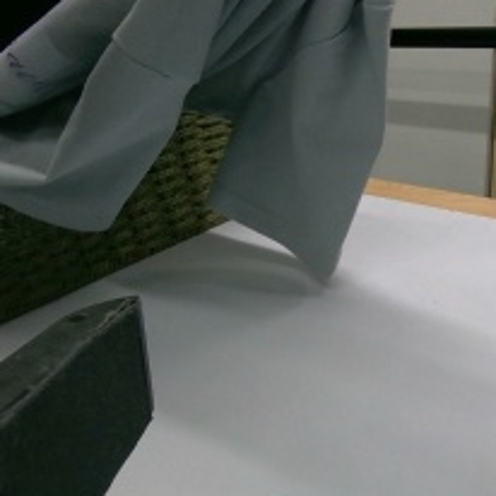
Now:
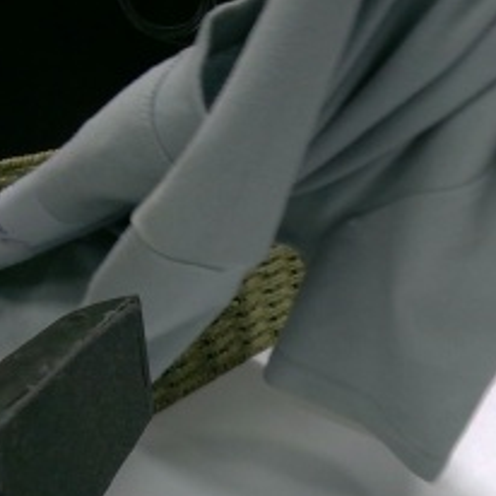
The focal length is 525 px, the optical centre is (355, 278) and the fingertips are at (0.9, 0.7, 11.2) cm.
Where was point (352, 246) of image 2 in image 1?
[266, 101]
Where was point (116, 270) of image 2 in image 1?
[101, 73]
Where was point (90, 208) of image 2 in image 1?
[84, 44]
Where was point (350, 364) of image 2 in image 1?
[266, 191]
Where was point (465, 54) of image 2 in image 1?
out of view
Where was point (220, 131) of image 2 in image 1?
out of view
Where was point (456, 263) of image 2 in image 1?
[332, 101]
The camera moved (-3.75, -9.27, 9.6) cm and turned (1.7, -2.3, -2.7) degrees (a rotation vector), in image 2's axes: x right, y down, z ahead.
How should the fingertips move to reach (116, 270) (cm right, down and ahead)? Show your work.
In image 1: (101, 73)
Lens distortion: small
With the camera's turn undone = (101, 73) rotated by (-1.7, 2.3, 2.7) degrees = (138, 83)
Shift in y = 83 − 270 = -187 px
Pixels from centre = 83 − 278 = -195 px
Depth = (focal length × move down − pixels from centre × move ahead) ÷ shift = (525 × (-9.27) − (-195) × 9.6) ÷ (-187) = (-4866.75 − (-1872)) ÷ (-187) = -2994.75 ÷ (-187) = 16.0 cm
Right of the camera = (x − centre x) × depth ÷ focal length = (116 − 355) × 16.0 ÷ 525 = -7.3 cm
Down from the camera = (y − centre y) × depth ÷ focal length = (270 − 278) × 16.0 ÷ 525 = -0.2 cm
From the fingertips = (right, down, depth) − fingertips = (-7.3, -0.2, 16.0) − (0.9, 0.7, 11.2) = (-8.2, -0.9, 4.8) cm
Would closing now pinch that exact spot? no
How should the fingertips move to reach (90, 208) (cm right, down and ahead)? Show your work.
In image 1: (84, 44)
Lens distortion: small
With the camera's turn undone = (84, 44) rotated by (-1.7, 2.3, 2.7) degrees = (124, 55)
Shift in y = 55 − 208 = -153 px
Pixels from centre = 55 − 278 = -223 px
Depth = (focal length × move down − pixels from centre × move ahead) ÷ shift = (525 × (-9.27) − (-223) × 9.6) ÷ (-153) = (-4866.75 − (-2140.8)) ÷ (-153) = -2725.95 ÷ (-153) = 17.8 cm
Right of the camera = (x − centre x) × depth ÷ focal length = (90 − 355) × 17.8 ÷ 525 = -9.0 cm
Down from the camera = (y − centre y) × depth ÷ focal length = (208 − 278) × 17.8 ÷ 525 = -2.4 cm
From the fingertips = (right, down, depth) − fingertips = (-9.0, -2.4, 17.8) − (0.9, 0.7, 11.2) = (-9.9, -3.1, 6.6) cm
Would closing now pinch that exact spot? no
